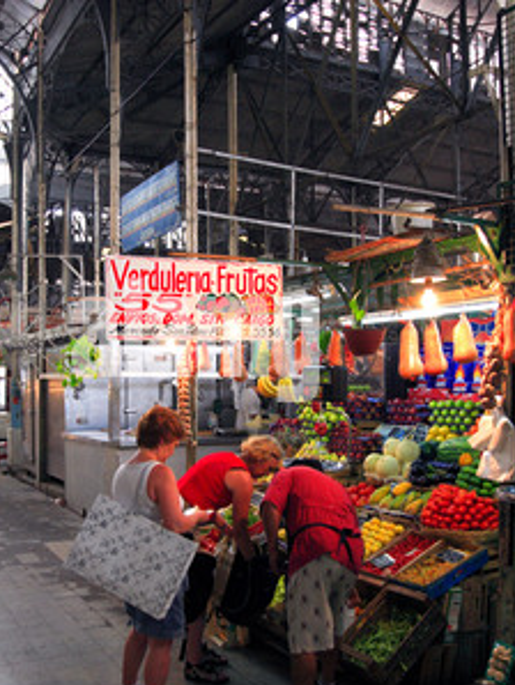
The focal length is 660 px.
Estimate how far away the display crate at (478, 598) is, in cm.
421.3
